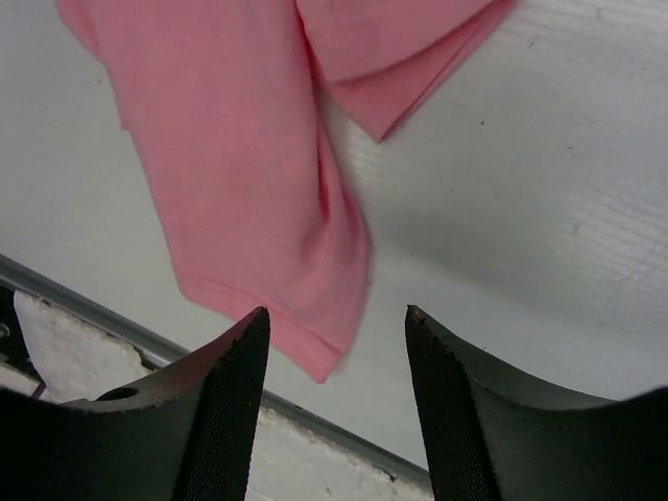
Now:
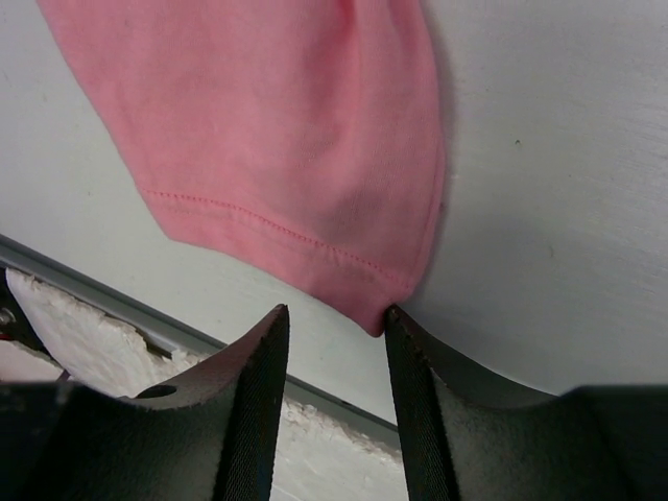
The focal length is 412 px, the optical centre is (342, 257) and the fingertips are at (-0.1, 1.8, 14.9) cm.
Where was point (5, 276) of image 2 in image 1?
[13, 296]
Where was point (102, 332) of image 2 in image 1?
[101, 348]
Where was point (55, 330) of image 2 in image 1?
[52, 345]
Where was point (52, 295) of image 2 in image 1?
[58, 316]
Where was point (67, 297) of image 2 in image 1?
[72, 318]
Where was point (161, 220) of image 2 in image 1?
[183, 287]
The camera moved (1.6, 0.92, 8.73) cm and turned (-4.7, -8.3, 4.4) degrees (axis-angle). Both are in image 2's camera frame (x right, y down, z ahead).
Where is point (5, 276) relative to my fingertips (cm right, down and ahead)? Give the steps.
Match in image 1: (13, 296)
Lens distortion: small
Without the rotation = (13, 296) rotated by (4.7, 8.3, -4.4) degrees = (105, 280)
Disparity in x = 105 − 5 = 100 px
Pixels from centre = 105 − 342 = -237 px
Depth = (focal length × move right − pixels from centre × move ahead) ÷ disparity = (412 × 1.6 − (-237) × 8.73) ÷ 100 = (659.2 − (-2069.01)) ÷ 100 = 2728.21 ÷ 100 = 27.3 cm
Right of the camera ≈ -22.7 cm
Down from the camera ≈ 1.3 cm
Offset = (right, down, depth) − fingertips = (-22.7, 1.3, 27.3) − (-0.1, 1.8, 14.9) = (-22.6, -0.5, 12.4) cm
Would closing now pinch that exact spot? no
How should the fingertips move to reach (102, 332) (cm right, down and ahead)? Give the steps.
Match in image 1: (101, 348)
Lens distortion: small
Without the rotation = (101, 348) rotated by (4.7, 8.3, -4.4) degrees = (184, 323)
Disparity in x = 184 − 102 = 82 px
Pixels from centre = 184 − 342 = -158 px
Depth = (focal length × move right − pixels from centre × move ahead) ÷ disparity = (412 × 1.6 − (-158) × 8.73) ÷ 82 = (659.2 − (-1379.34)) ÷ 82 = 2038.54 ÷ 82 = 24.9 cm
Right of the camera ≈ -14.7 cm
Down from the camera ≈ 4.6 cm
Offset = (right, down, depth) − fingertips = (-14.7, 4.6, 24.9) − (-0.1, 1.8, 14.9) = (-14.6, 2.8, 10.0) cm
Would closing now pinch that exact spot? no
